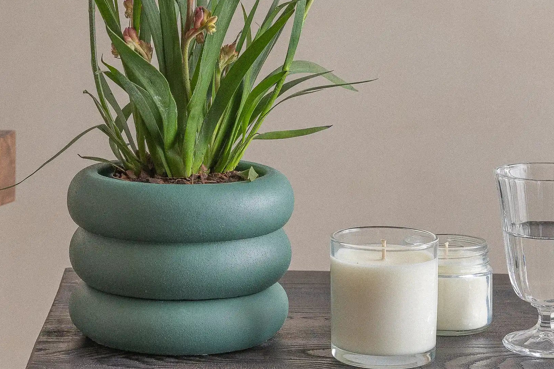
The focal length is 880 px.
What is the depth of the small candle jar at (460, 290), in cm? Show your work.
Edges: (463, 235), (464, 334)
True size ≈ 8.7 cm
Size in pixels = sqrt((464 - 463)^2 + (334 - 235)^2) = 99 px
Depth = focal length * true size / size in pixels = 880 * 8.7 / 99 = 77.3 cm
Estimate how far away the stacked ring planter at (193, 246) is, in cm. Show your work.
Edges: (70, 257), (291, 257)
True size ≈ 17.7 cm
Size in pixels = 291 - 70 = 221 px
Depth = focal length * true size / size in pixels = 880 * 17.7 / 221 = 70.5 cm
